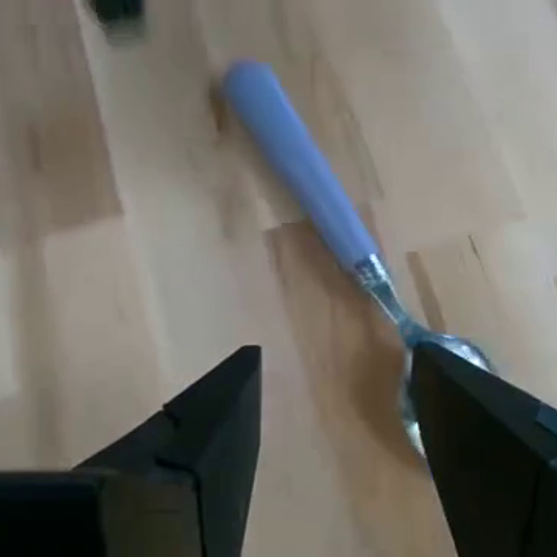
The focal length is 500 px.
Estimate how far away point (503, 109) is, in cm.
18.8
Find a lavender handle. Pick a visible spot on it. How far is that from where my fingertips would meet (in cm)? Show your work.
Where the fingertips would meet: at (339, 365), depth: about 10.9 cm
Lavender handle: at (252, 87), depth: about 18.2 cm
Ahead = object depth - fingertip depth = 18.2 - 10.9 = 7.3 cm
Right of the fingertips: about -2.4 cm
Down from the fingertips: about -8.8 cm
Total distance = sqrt(ahead^2 + right^2 + down^2) = sqrt(7.3^2 + (-2.4)^2 + (-8.8)^2) = 11.7 cm
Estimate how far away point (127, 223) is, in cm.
17.4
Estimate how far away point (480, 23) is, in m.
0.196
